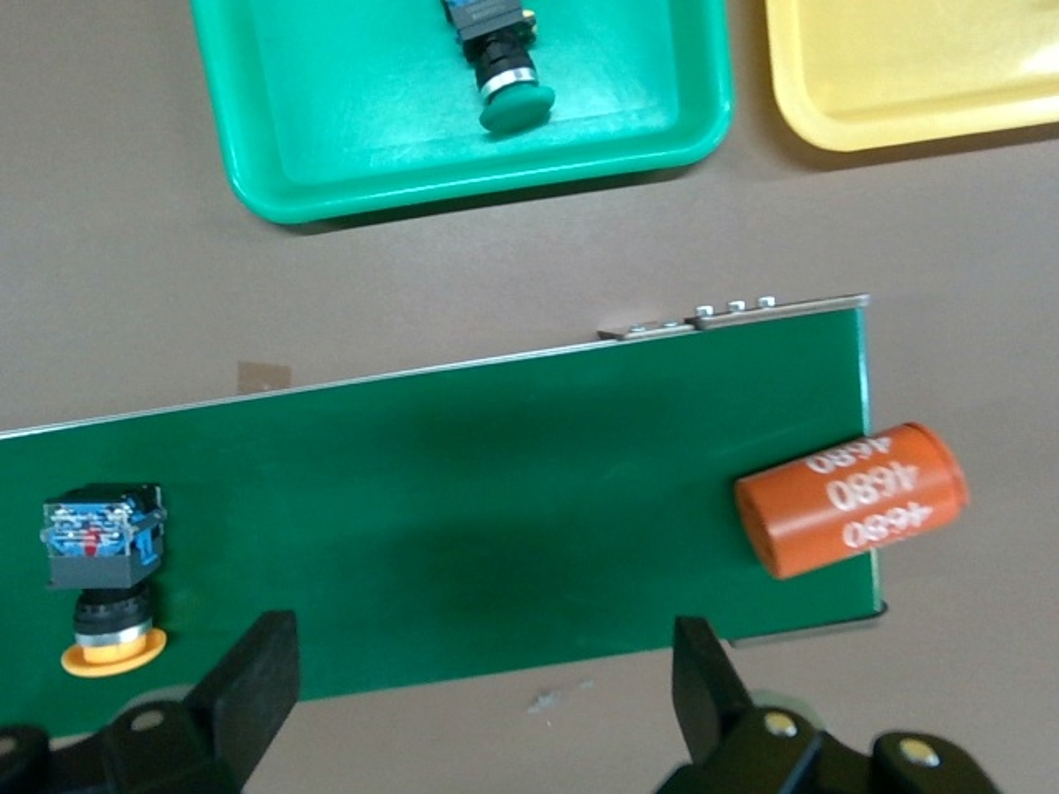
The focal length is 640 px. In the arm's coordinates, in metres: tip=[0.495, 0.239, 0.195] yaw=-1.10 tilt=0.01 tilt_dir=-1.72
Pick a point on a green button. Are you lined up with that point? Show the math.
Green button: pixel (505, 75)
Going straight down, the gripper lands at: (505, 496)
Error right in the picture ≈ 0.002 m
Error up in the picture ≈ 0.196 m
Picture right, in the arm's axes = (cos(yaw), sin(yaw)) = (cos(-1.10), sin(-1.10)) = (0.454, -0.891)
Picture up, in the arm's axes = (-sin(yaw), cos(yaw)) = (0.891, 0.454)
Move = error right * picture right + error up * picture up = 0.002 * (0.454, -0.891) + 0.196 * (0.891, 0.454) = (0.176, 0.087) m
Goal = tip + move = (0.495, 0.239) + (0.176, 0.087) = (0.671, 0.326) m
Length of the move = sqrt(0.176^2 + 0.087^2) = 0.196 m
Lined up (within 0.02 m)? 0.196 >= 0.02, so no
